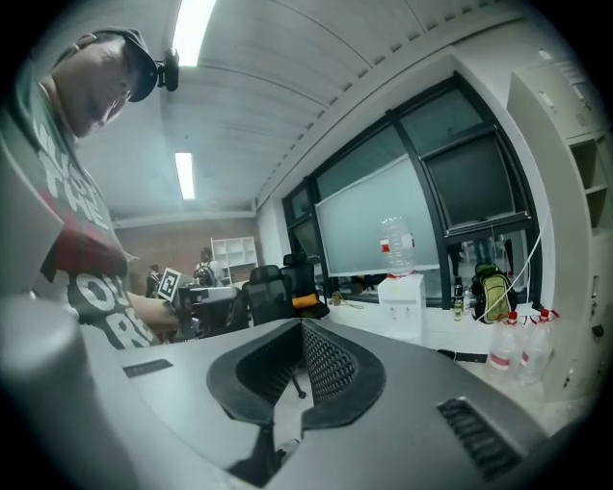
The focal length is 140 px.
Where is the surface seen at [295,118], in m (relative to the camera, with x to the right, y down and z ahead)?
(-0.139, -1.565, 1.474)

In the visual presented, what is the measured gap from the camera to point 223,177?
222.8 centimetres

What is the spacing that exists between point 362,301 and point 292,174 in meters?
2.269

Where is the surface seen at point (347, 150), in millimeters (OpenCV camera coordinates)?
(558, -1296, 1755)

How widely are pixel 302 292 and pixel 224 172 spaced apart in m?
2.301

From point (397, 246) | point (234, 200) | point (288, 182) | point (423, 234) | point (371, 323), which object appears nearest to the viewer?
point (397, 246)

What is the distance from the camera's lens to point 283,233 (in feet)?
10.026

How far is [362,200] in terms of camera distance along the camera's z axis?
1730 mm

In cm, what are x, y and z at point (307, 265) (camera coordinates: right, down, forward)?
(2.1, 29.4, 209.3)

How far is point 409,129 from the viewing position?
1114 mm

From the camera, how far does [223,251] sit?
301.2 centimetres

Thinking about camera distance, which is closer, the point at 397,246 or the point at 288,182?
the point at 397,246

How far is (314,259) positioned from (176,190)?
2881 millimetres

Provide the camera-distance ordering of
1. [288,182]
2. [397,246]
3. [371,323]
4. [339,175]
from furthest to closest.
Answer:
[288,182] > [339,175] > [371,323] > [397,246]

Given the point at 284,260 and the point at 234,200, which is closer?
the point at 284,260

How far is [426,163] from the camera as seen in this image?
1.036 metres

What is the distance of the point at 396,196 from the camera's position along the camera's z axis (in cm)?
139.1

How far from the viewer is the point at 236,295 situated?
0.279 m

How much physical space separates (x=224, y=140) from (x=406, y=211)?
2337 mm

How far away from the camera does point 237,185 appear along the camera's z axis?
2604mm

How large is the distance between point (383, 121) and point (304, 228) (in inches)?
83.57

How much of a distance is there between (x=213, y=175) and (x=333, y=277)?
2.666 meters

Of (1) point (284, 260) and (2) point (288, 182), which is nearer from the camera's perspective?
(1) point (284, 260)
